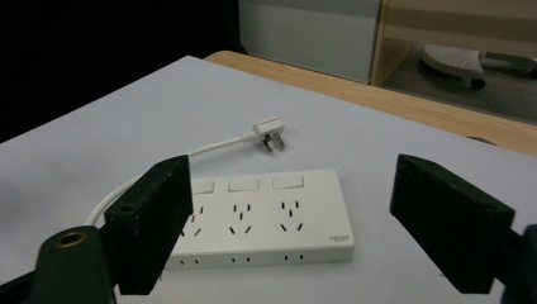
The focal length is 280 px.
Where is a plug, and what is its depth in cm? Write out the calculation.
Pixel: (267, 128)
Edges: (267, 119), (272, 149)
Size in the image = √((272 − 267)² + (149 − 119)²) = 30 px
Actual size ≈ 3.7 cm
Depth = focal length × actual size / size in the image = 280 × 3.7 / 30 = 34.5 cm
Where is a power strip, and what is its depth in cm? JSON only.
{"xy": [269, 218], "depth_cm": 23.9}
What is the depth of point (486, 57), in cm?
163.9
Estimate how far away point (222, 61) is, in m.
0.606
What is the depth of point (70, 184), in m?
0.334
